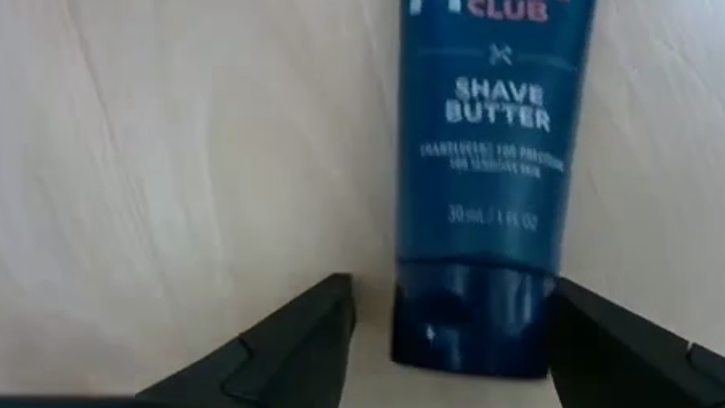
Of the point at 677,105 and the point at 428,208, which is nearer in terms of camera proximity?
the point at 428,208

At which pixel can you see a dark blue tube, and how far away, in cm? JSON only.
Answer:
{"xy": [497, 103], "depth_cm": 8.9}

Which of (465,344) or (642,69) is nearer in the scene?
(465,344)

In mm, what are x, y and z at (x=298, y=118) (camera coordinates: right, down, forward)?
(-14, -19, 115)

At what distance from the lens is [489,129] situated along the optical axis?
8.9 cm

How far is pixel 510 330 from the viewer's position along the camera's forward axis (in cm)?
8.6

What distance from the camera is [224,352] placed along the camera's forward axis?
2.78 inches

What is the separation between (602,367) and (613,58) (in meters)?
0.070

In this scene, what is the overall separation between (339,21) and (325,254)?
0.051 metres

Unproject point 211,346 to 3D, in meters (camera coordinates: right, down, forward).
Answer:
(-0.032, 0.030, 0.112)

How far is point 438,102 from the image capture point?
0.301 feet

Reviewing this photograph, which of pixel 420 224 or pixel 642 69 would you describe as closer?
pixel 420 224

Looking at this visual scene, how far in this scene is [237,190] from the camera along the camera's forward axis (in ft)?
0.375

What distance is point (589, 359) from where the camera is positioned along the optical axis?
0.081 m

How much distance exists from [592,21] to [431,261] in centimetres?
6.0

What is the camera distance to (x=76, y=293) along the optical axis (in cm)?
11.5

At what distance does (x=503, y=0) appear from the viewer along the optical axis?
0.314 ft

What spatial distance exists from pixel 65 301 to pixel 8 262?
0.015m
